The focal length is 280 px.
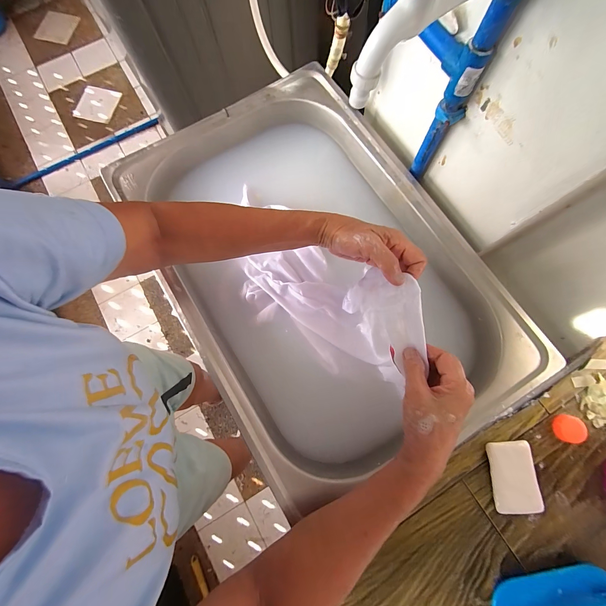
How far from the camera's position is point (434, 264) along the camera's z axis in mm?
443

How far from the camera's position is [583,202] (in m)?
0.342

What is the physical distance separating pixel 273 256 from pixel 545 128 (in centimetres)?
34.7

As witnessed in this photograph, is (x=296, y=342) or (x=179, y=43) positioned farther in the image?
(x=179, y=43)

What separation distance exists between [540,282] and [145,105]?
1.787 m

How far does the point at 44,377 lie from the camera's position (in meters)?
0.188

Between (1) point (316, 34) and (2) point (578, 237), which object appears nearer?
(2) point (578, 237)

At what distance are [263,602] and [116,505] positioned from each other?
0.555 feet

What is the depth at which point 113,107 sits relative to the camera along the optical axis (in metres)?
1.439

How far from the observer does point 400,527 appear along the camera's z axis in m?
0.335

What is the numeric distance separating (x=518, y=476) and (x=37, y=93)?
7.623 ft

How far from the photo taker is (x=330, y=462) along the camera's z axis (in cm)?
39.4

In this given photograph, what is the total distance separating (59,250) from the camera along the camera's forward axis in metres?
0.203

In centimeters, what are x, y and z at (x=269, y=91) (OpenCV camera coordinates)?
(-5.5, -35.3, 47.5)

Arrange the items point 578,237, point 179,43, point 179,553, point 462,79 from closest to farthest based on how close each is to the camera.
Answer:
point 462,79 → point 578,237 → point 179,43 → point 179,553

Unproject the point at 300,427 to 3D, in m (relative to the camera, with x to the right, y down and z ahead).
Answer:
(-0.003, 0.187, 0.427)

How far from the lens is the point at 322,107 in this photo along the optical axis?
1.559 ft

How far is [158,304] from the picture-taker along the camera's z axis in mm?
1233

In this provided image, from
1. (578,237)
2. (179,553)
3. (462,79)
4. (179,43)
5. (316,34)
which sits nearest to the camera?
(462,79)

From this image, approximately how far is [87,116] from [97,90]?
0.515 ft

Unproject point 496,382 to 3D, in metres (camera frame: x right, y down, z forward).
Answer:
(0.250, 0.103, 0.368)

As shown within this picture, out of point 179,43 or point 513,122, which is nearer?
point 513,122

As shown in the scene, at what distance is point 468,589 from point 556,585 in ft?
0.282
